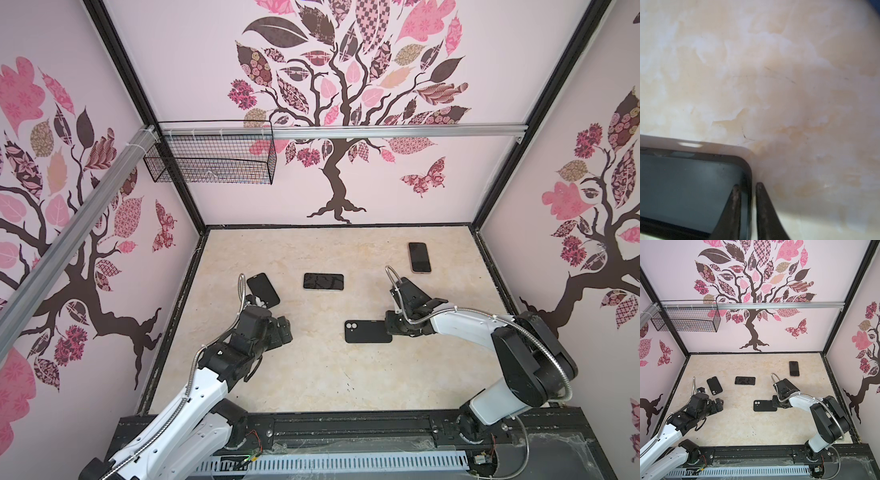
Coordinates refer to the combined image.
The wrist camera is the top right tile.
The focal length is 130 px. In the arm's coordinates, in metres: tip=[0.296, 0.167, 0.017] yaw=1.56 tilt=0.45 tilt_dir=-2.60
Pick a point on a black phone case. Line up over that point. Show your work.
Black phone case: at (669, 187)
Where the gripper would land: (746, 190)
Error right in the image ≈ -0.066 m
Error up in the image ≈ -0.008 m, after correcting for the viewing angle (in raw pixels, the point is above the landing spot)
Image right, in the arm's axes = (cos(yaw), sin(yaw)) = (cos(1.56), sin(1.56)) = (0.011, 1.000)
Image up, in the arm's axes = (-sin(yaw), cos(yaw)) = (-1.000, 0.011)
Move = error right × image right + error up × image up = -0.066 × (0.011, 1.000) + (-0.008) × (-1.000, 0.011) = (0.007, -0.066) m
Goal = tip + move = (0.296, 0.167) + (0.007, -0.066) = (0.303, 0.101) m
Length of the move = √(0.007² + (-0.066)²) = 0.066 m
Lined up before moving (within 0.02 m)? 0.066 ≥ 0.02, so no
